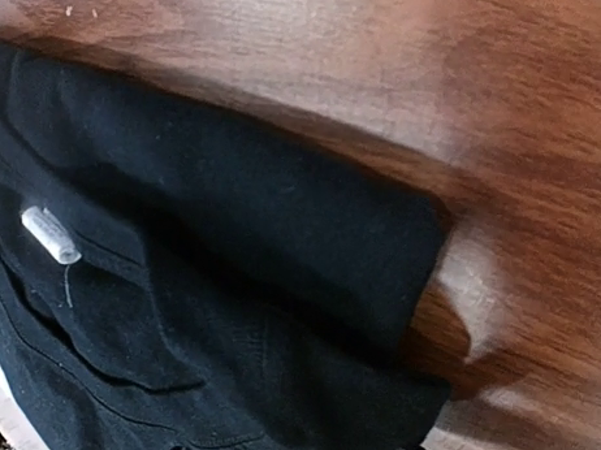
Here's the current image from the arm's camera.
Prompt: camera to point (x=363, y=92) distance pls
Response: 3.2 in

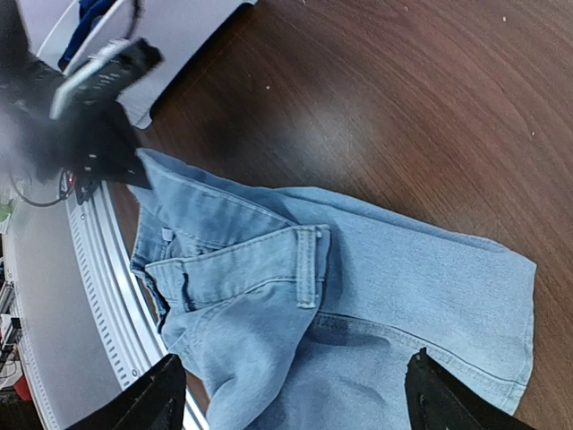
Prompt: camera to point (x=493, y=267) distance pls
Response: 7.5 in

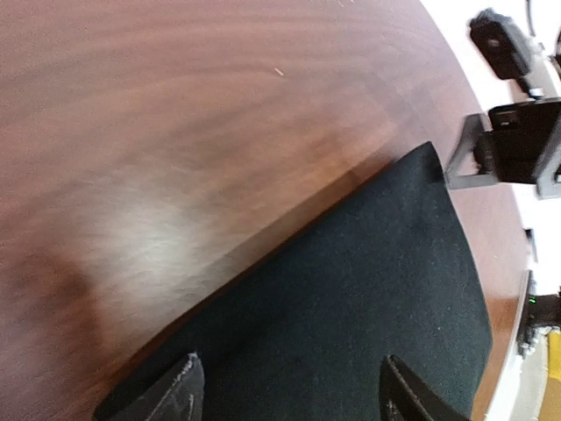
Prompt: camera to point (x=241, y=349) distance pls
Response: 4.5 in

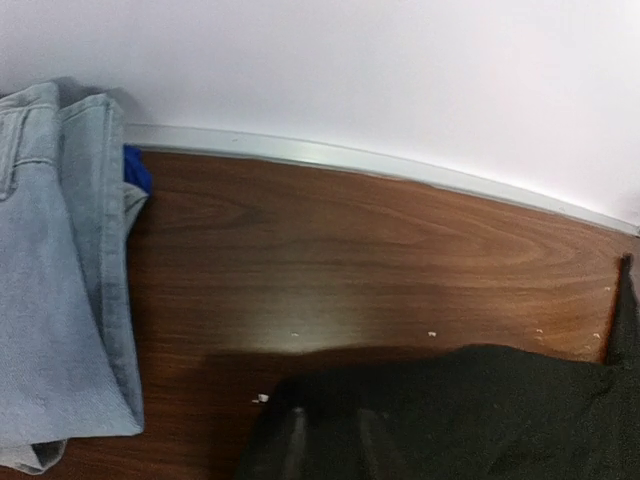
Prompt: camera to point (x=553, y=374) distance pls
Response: 10.6 in

